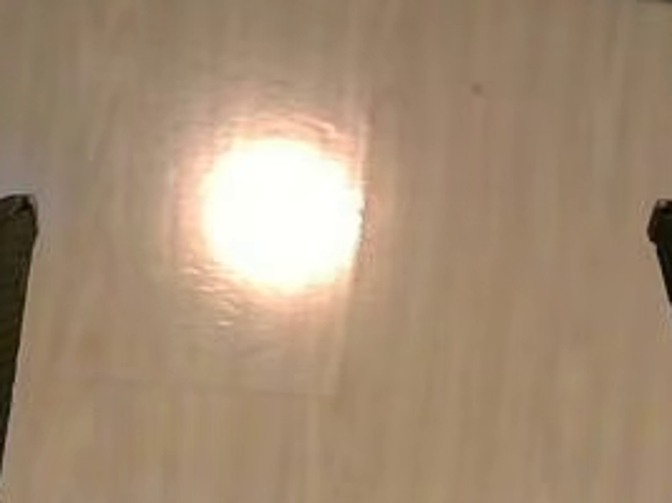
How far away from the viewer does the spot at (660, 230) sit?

11.4cm

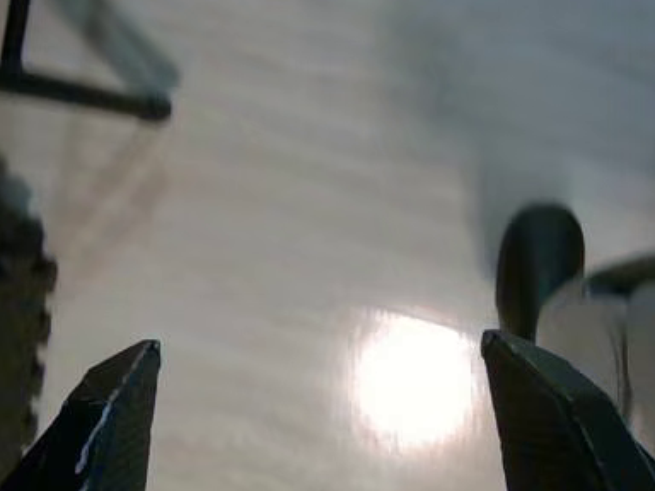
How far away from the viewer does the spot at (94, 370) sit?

9.9cm

